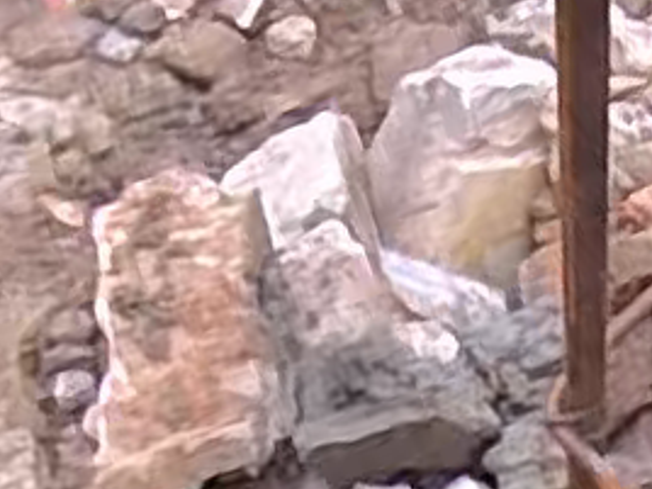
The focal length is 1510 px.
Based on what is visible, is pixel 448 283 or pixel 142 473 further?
pixel 448 283

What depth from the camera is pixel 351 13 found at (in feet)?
3.670

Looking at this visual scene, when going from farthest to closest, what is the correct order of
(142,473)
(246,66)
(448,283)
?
(246,66), (448,283), (142,473)

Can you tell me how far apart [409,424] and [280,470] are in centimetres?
12.4

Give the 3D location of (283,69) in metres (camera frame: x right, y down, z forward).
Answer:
(-0.031, -0.129, 1.108)

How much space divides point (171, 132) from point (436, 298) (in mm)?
248

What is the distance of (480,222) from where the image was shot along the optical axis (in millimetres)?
985

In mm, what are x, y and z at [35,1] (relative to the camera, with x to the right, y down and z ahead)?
(-222, -185, 1144)

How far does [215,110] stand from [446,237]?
8.16 inches

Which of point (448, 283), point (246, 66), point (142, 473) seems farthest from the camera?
point (246, 66)

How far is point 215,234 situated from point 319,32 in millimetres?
252

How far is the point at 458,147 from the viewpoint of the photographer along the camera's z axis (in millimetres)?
974

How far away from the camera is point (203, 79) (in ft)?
3.632

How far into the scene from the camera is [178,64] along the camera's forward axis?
1112mm

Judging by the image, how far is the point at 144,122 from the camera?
3.566 feet

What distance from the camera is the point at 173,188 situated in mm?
942

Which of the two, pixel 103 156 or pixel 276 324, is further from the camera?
pixel 103 156

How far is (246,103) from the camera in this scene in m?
1.090

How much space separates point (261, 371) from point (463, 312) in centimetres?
15.0

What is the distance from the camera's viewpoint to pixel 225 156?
3.534ft

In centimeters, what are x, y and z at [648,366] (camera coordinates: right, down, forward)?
(18.4, 6.9, 86.4)

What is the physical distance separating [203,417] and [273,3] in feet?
1.223

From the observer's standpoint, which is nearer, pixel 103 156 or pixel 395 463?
pixel 395 463
